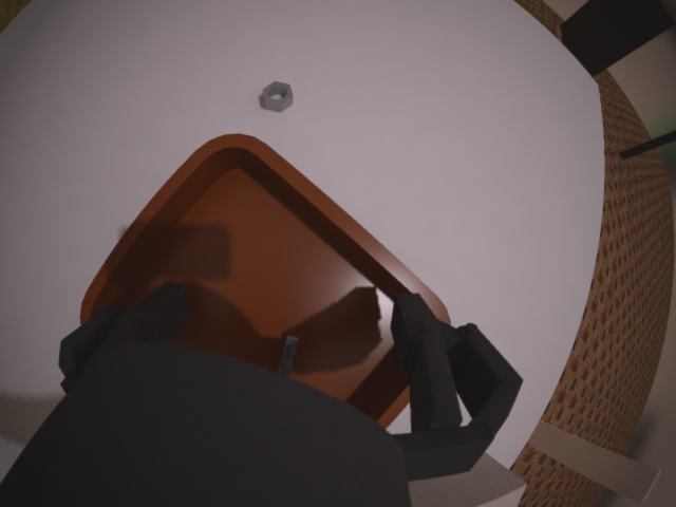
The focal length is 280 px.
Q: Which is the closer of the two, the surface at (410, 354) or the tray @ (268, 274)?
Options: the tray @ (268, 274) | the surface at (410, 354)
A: the surface at (410, 354)
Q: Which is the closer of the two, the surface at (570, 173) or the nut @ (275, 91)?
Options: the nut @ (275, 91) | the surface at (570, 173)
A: the nut @ (275, 91)
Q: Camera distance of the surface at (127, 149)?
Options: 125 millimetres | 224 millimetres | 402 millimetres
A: 125 millimetres
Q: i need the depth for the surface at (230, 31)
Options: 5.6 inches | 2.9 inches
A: 5.6 inches
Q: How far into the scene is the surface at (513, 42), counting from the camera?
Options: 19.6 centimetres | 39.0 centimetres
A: 19.6 centimetres
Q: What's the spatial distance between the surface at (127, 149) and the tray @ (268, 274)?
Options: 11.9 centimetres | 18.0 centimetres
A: 11.9 centimetres
